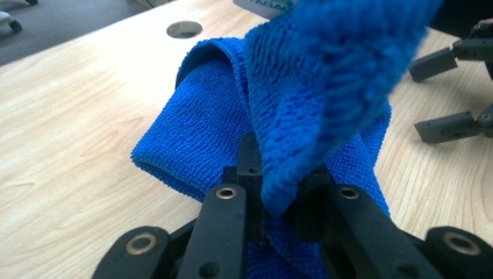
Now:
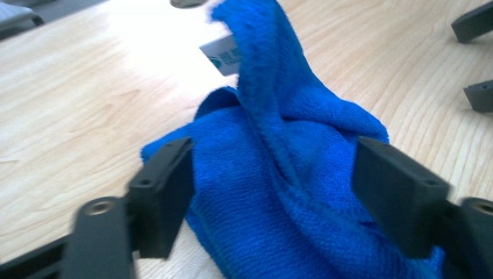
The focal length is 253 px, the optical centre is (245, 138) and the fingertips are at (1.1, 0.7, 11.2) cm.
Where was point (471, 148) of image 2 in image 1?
[419, 173]
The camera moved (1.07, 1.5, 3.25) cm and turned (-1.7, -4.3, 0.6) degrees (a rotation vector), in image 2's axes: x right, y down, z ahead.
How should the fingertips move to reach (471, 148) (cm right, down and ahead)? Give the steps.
In image 1: (419, 173)
Lens distortion: small
Without the rotation = (419, 173) rotated by (1.7, 4.3, -0.6) degrees = (448, 165)
Parallax in x = 448 − 471 = -23 px
Pixels from centre = 448 − 245 = 203 px
Depth = (focal length × move right − pixels from centre × move ahead) / parallax = (253 × 1.07 − 203 × 3.25) / (-23) = (270.71 − 659.75) / (-23) = -389.04 / (-23) = 16.9 cm
Right of the camera ≈ 15.3 cm
Down from the camera ≈ 0.6 cm
From the fingertips = (right, down, depth) − fingertips = (15.3, 0.6, 16.9) − (1.1, 0.7, 11.2) = (14.2, -0.1, 5.7) cm
Between the fingers? no
